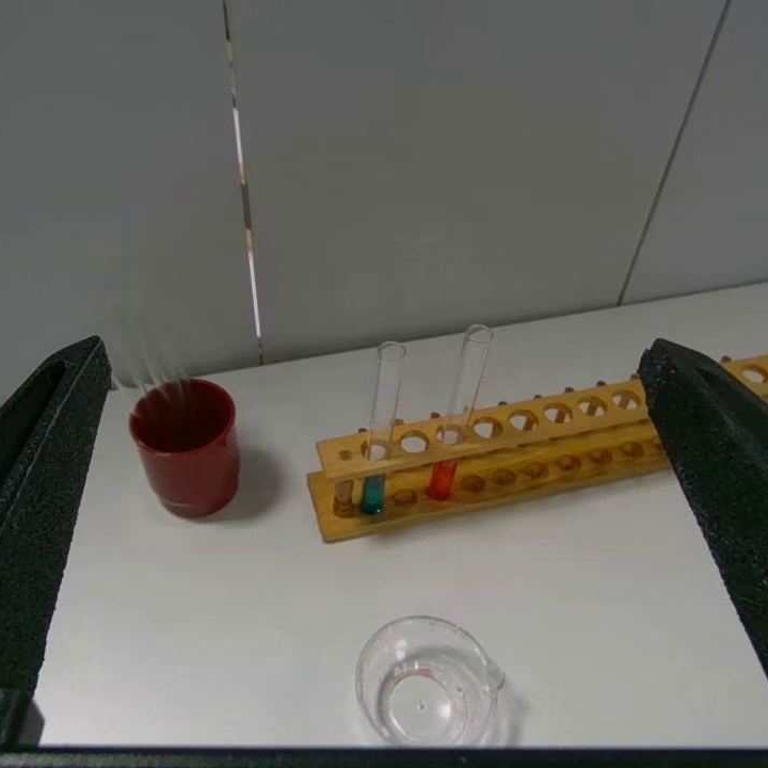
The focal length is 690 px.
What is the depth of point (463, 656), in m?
0.47
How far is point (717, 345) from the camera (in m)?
0.68
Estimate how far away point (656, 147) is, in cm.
62.9
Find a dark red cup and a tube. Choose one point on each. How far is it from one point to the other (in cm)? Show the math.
Dark red cup: at (181, 422), depth ≈ 57.3 cm
Tube: at (480, 334), depth ≈ 45.0 cm
Gap in the image plane ≈ 22.9 cm
Depth gap = 57.3 − 45.0 = 12.3 cm
Distance = √(gap in the image plane² + depth gap²) = √(22.9² + 12.3²) = 26.0 cm
